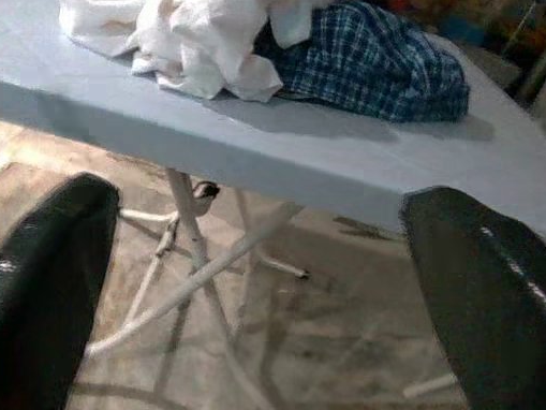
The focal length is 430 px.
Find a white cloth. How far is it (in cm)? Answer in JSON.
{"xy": [191, 6], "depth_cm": 36.2}
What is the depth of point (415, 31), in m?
0.489
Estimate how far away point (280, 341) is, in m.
1.040
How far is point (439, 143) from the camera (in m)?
0.428
